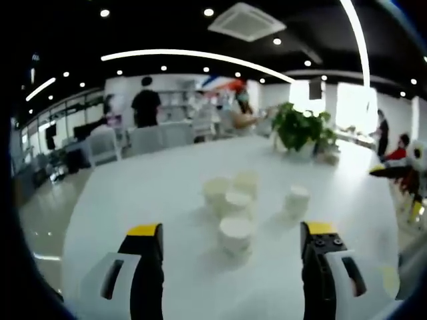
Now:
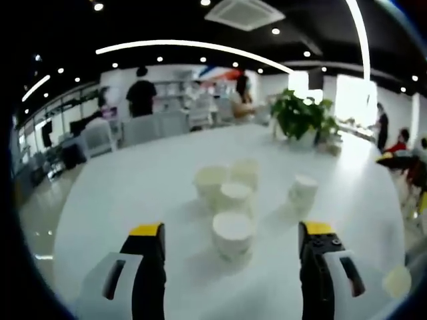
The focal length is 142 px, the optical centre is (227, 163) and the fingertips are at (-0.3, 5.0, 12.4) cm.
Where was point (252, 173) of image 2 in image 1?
[253, 183]
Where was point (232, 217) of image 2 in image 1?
[235, 222]
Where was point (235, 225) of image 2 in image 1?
[237, 228]
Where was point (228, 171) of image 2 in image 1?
[231, 181]
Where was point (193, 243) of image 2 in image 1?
[200, 244]
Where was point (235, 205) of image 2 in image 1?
[236, 211]
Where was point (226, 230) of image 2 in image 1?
[230, 233]
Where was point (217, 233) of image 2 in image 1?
[223, 236]
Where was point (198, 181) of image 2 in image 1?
[205, 191]
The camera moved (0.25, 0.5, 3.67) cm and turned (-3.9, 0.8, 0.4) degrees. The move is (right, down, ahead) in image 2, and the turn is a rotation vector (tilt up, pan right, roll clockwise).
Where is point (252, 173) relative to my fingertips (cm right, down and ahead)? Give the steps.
Match in image 1: (253, 183)
Lens distortion: small
Corrected for the turn = (253, 183) rotated by (3.9, -0.8, -0.4) degrees = (251, 173)
Disparity in x = 251 - 252 = -1 px, too small to triangulate
Estimated depth: about 29.6 cm
Right of the camera = (x - centre x) * depth / focal length = (252 - 227) * 29.6 / 142 = 5.2 cm
Down from the camera = (y - centre y) * depth / focal length = (173 - 163) * 29.6 / 142 = 2.1 cm
Offset = (right, down, depth) - fingertips = (5.2, 2.1, 29.6) - (-0.3, 5.0, 12.4) = (5.5, -2.9, 17.2) cm
Would closing now pinch that exact spot? no
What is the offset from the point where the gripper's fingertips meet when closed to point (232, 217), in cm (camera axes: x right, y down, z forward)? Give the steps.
Match in image 1: (235, 222)
Lens distortion: small
Corrected for the turn = (235, 222) rotated by (3.9, -0.8, -0.4) degrees = (233, 211)
Disparity in y = 211 - 217 = -6 px, too small to triangulate
Estimated depth: about 17.3 cm
Right of the camera: about 0.6 cm
Down from the camera: about 6.9 cm
Offset = (right, down, depth) - fingertips = (0.6, 6.9, 17.3) - (-0.3, 5.0, 12.4) = (0.9, 1.9, 4.9) cm
Would closing now pinch that exact spot? no
